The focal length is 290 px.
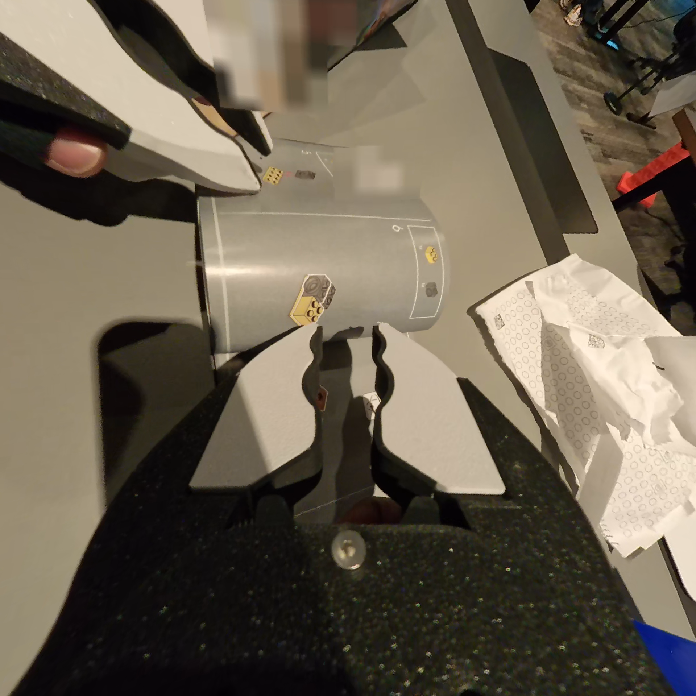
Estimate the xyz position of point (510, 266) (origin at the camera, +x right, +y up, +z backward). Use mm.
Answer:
(152, 76, -272)

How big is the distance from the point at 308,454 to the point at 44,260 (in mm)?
160

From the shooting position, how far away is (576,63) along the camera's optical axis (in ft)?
8.88

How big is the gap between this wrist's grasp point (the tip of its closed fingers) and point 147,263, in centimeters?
11.0

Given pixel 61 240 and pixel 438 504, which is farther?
pixel 61 240

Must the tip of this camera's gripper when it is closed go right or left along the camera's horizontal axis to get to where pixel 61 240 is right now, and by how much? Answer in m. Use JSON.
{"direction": "left", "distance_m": 0.137}

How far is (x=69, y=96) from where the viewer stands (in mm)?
86

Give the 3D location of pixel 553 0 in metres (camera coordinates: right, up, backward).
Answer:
(2.022, 3.425, -2.876)

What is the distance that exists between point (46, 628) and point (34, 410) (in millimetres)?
81

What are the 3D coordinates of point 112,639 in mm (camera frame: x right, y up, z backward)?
(-32, -40, -40)

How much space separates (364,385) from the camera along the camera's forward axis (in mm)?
180

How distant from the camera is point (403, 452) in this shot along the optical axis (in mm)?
71

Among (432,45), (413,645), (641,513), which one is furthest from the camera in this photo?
(432,45)

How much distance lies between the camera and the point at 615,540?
0.23 meters

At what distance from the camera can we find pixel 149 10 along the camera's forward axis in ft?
0.33

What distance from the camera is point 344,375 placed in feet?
0.58

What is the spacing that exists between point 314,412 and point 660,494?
0.990 ft

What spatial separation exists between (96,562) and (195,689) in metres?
0.03

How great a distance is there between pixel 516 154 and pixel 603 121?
11.699ft

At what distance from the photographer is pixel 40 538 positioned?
11.3 cm

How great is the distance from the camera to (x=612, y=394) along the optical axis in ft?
0.64

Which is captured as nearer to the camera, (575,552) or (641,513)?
(575,552)

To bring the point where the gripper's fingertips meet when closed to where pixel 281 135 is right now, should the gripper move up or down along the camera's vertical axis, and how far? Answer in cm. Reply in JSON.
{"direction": "up", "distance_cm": 14.0}

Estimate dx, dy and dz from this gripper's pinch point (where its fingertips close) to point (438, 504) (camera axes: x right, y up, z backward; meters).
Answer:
(0.020, -0.043, 0.081)

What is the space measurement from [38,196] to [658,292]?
2.56 m

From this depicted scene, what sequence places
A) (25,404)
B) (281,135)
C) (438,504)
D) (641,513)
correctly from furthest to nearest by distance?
(641,513) > (281,135) > (25,404) > (438,504)
